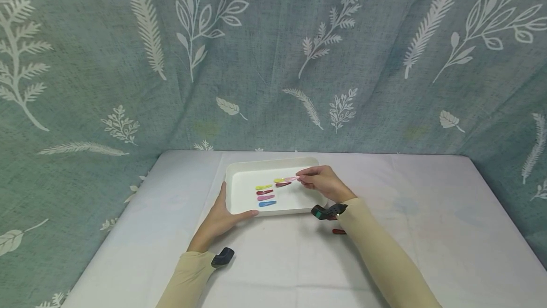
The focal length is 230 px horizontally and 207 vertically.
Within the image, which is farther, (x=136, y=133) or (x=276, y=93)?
(x=136, y=133)

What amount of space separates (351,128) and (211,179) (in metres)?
0.45

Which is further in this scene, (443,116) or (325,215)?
(443,116)

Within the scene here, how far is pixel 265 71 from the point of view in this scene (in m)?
0.56

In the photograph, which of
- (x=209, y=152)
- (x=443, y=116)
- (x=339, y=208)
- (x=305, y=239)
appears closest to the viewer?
(x=339, y=208)

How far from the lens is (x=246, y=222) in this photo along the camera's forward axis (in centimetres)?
57.8

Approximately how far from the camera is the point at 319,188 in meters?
0.52

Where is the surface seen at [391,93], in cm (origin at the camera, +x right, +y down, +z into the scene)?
(30.4, -17.2, 56.8)

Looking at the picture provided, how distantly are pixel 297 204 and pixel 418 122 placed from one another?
429mm

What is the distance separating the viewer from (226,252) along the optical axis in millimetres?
500

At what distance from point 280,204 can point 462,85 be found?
1.851ft

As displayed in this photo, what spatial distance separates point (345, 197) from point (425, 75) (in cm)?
37.9

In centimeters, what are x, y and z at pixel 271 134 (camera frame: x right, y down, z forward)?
(-0.6, -6.8, 71.6)

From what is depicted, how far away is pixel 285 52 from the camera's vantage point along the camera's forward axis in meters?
0.51

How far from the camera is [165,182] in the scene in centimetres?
71.0

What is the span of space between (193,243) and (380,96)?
589 mm

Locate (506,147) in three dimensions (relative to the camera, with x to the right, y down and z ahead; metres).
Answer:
(0.616, -0.020, 0.553)

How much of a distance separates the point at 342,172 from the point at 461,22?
451 millimetres

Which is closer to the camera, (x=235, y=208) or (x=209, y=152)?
(x=235, y=208)

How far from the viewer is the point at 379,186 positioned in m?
0.61

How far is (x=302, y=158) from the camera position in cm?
68.6

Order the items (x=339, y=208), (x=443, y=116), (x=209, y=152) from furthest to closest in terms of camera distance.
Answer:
1. (x=209, y=152)
2. (x=443, y=116)
3. (x=339, y=208)

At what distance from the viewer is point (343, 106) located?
0.61m
